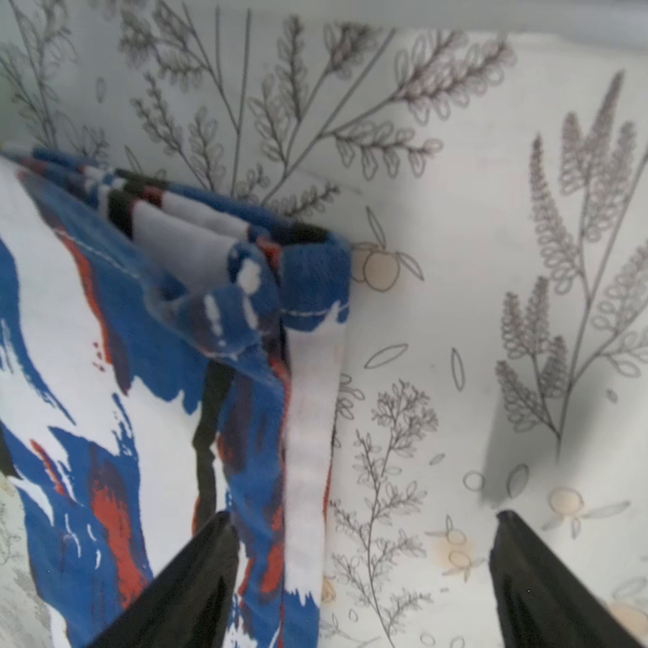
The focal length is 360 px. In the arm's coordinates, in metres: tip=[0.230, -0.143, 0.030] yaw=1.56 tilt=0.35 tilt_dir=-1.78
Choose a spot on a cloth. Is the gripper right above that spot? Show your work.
Cloth: at (126, 360)
Where the gripper would land: (387, 475)
Offset right in the image ≈ -0.085 m
Offset up in the image ≈ 0.027 m
Image right, in the arm's axes = (cos(yaw), sin(yaw)) = (cos(1.56), sin(1.56)) = (0.011, 1.000)
Image up, in the arm's axes = (-sin(yaw), cos(yaw)) = (-1.000, 0.011)
Move = offset right × image right + offset up × image up = -0.085 × (0.011, 1.000) + 0.027 × (-1.000, 0.011) = (-0.028, -0.085) m
Goal = tip + move = (0.230, -0.143) + (-0.028, -0.085) = (0.202, -0.228) m
Distance to move = √((-0.028)² + (-0.085)²) = 0.089 m
Lined up (within 0.02 m)? 0.089 ≥ 0.02, so no
